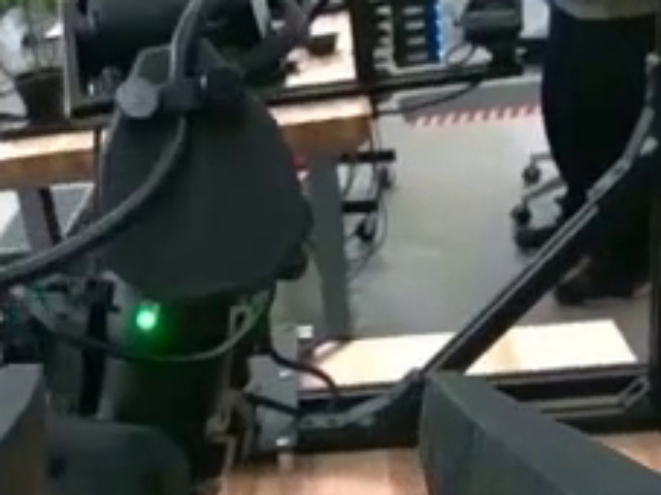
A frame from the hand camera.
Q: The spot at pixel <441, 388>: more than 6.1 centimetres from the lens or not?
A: Yes.
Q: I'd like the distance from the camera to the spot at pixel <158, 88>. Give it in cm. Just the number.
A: 28.5
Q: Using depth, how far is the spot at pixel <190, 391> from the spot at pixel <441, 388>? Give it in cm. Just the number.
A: 25.0
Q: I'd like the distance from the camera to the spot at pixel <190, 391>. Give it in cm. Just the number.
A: 34.5
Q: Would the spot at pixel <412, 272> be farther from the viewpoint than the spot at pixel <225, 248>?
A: Yes.
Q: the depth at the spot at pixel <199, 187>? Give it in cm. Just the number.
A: 28.9
